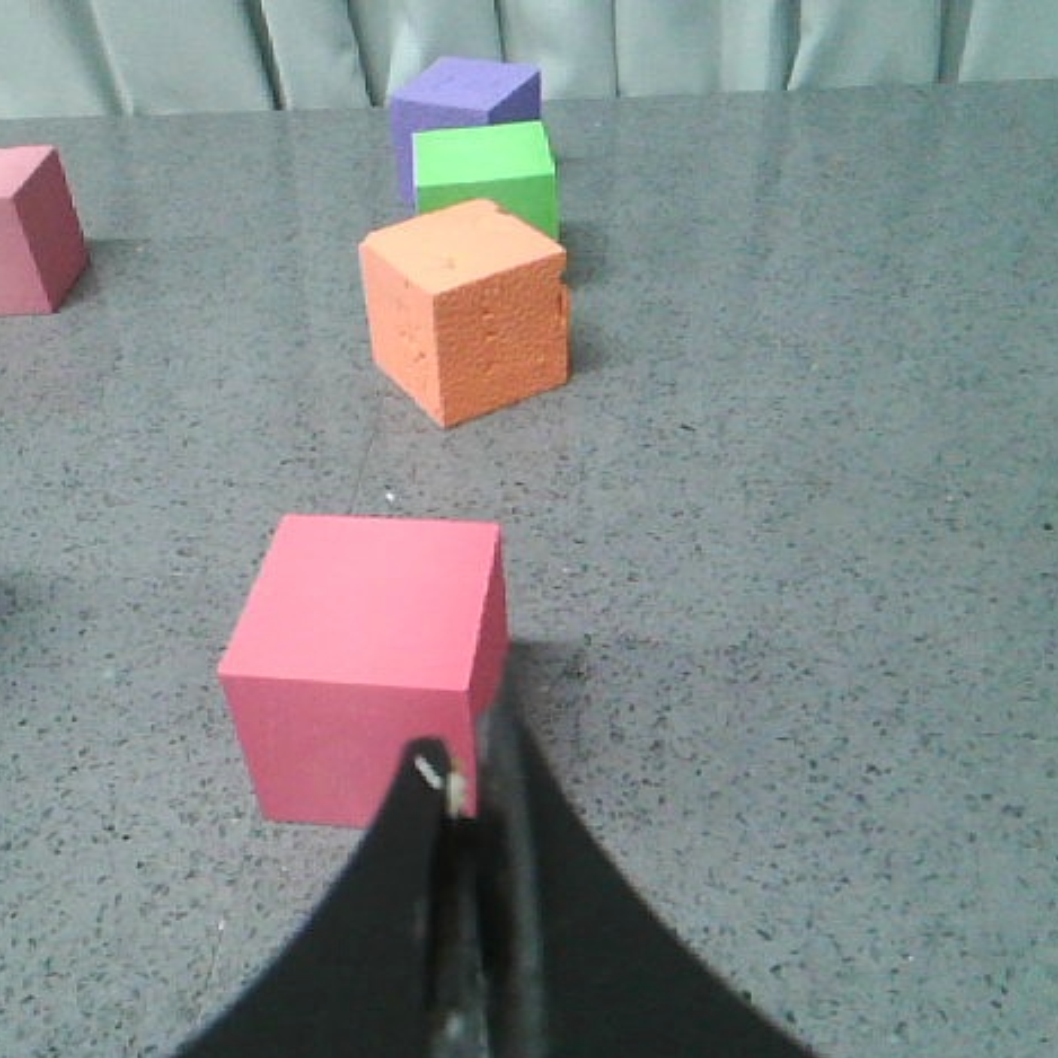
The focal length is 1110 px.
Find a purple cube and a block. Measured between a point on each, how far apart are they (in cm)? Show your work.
Purple cube: pixel (461, 91), depth ≈ 56.6 cm
Block: pixel (371, 637), depth ≈ 27.4 cm
Gap in the image plane ≈ 24.6 cm
Depth gap = 56.6 - 27.4 = 29.2 cm
Distance = sqrt(gap in the image plane^2 + depth gap^2) = sqrt(24.6^2 + 29.2^2) = 38.2 cm
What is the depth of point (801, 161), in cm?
61.2
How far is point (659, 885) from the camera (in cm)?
28.2
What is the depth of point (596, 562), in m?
0.38
